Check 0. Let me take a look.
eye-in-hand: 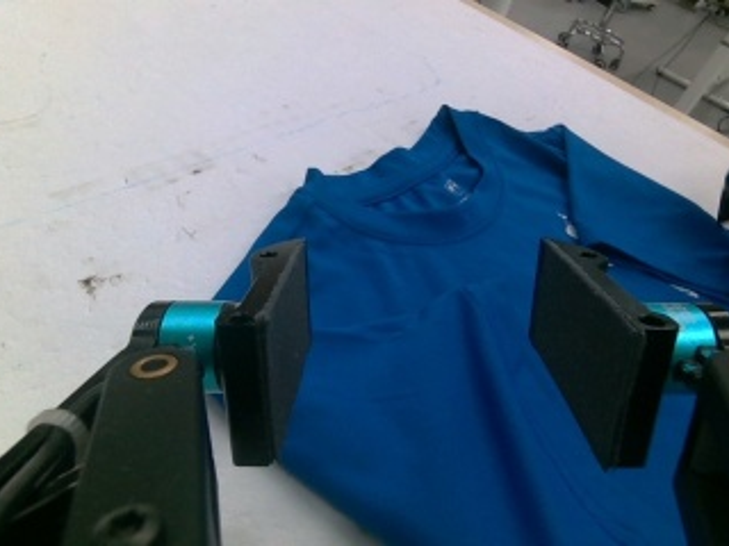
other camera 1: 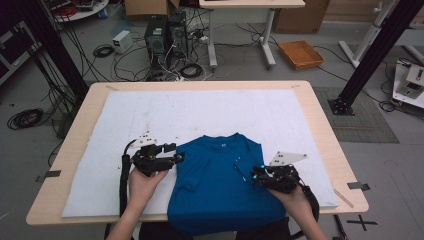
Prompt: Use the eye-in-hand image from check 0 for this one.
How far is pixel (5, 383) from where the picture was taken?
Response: The depth is 142 millimeters.

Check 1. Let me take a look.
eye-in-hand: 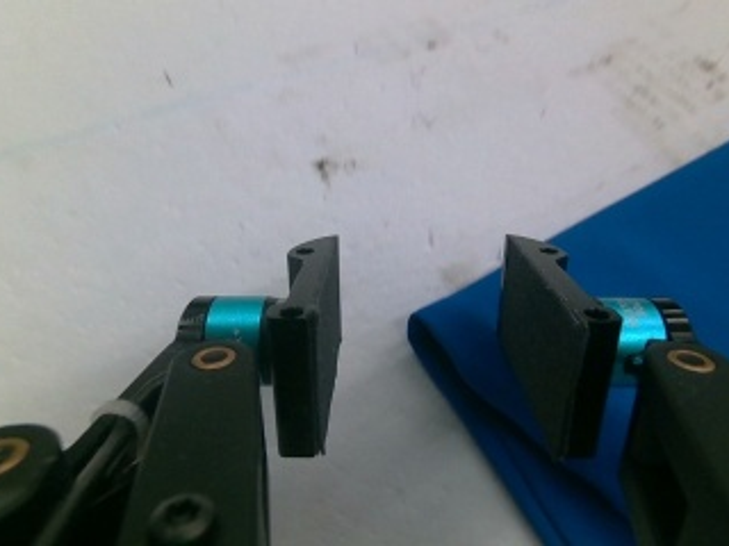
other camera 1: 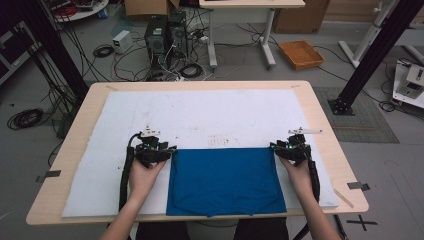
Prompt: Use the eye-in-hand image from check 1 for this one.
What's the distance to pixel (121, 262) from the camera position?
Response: Roughly 124 millimeters.

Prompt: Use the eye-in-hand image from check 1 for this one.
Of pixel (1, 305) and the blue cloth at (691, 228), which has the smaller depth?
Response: Pretty sure it's pixel (1, 305).

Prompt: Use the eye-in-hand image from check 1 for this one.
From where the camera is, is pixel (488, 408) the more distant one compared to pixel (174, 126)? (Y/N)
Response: N.

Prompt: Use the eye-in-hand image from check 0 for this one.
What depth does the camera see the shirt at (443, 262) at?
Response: It's about 221 millimeters away.

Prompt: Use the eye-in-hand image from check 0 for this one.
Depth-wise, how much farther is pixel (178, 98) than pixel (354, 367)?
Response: About 95 millimeters further away.

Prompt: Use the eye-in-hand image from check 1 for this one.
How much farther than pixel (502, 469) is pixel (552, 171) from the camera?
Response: Pixel (552, 171) is 51 millimeters farther back.

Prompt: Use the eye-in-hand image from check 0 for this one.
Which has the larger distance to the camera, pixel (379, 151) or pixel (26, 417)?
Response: Pixel (379, 151) is the farther one.

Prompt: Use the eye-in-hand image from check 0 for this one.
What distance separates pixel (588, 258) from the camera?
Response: It's 97 millimeters away.

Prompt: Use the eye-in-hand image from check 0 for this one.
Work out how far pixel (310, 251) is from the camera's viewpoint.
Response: Pixel (310, 251) sits about 203 millimeters away.

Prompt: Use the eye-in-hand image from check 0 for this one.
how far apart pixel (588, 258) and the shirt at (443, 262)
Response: Around 124 millimeters.

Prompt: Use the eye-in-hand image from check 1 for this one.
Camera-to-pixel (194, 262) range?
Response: Its depth is about 127 millimeters.

